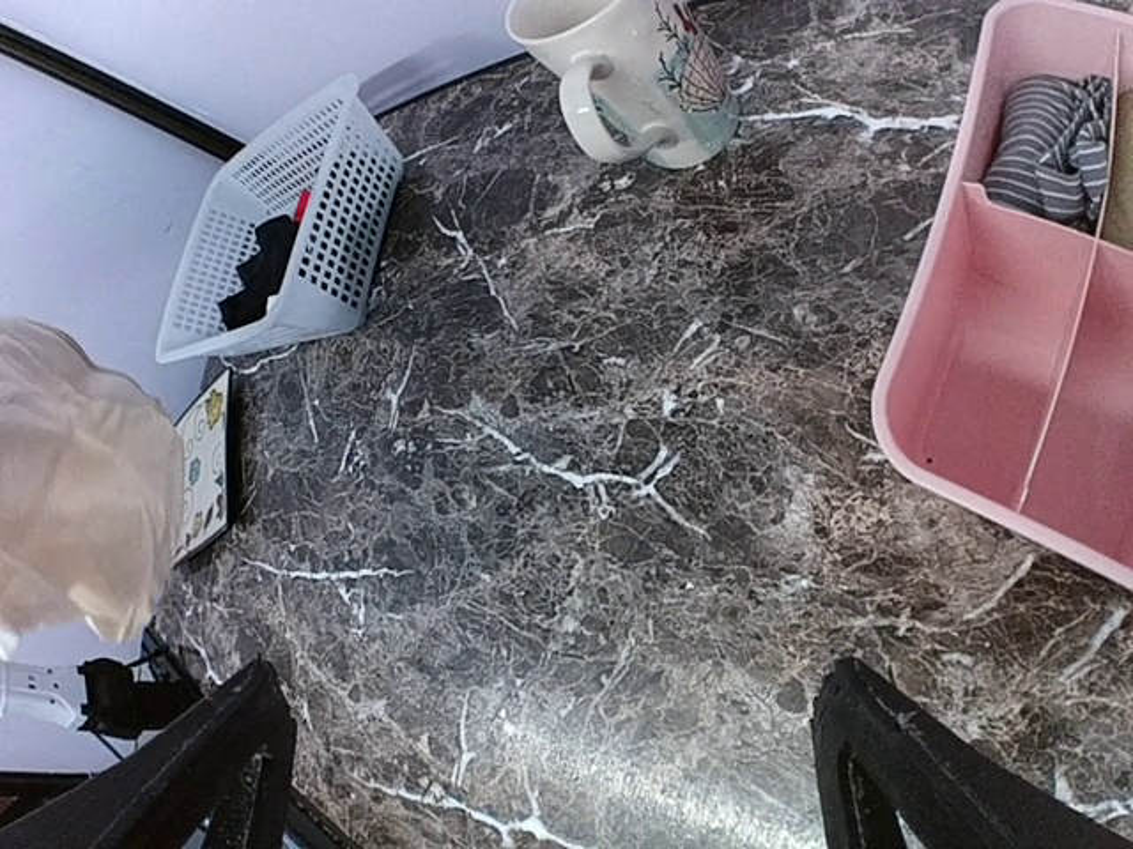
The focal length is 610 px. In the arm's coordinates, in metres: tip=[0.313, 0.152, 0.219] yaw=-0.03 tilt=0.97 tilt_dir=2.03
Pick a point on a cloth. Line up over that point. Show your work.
Cloth: at (1048, 172)
Spot straight below the gripper: (805, 665)
Error right in the image ≈ 0.151 m
Error up in the image ≈ 0.165 m
Image right, in the arm's axes = (cos(yaw), sin(yaw)) = (cos(-0.03), sin(-0.03)) = (1.000, -0.030)
Image up, in the arm's axes = (-sin(yaw), cos(yaw)) = (0.030, 1.000)
Move = error right × image right + error up × image up = 0.151 × (1.000, -0.030) + 0.165 × (0.030, 1.000) = (0.156, 0.160) m
Goal = tip + move = (0.313, 0.152) + (0.156, 0.160) = (0.469, 0.312) m
Length of the move = √(0.156² + 0.160²) = 0.223 m
Already lined up (within 0.02 m)? 0.223 ≥ 0.02, so no
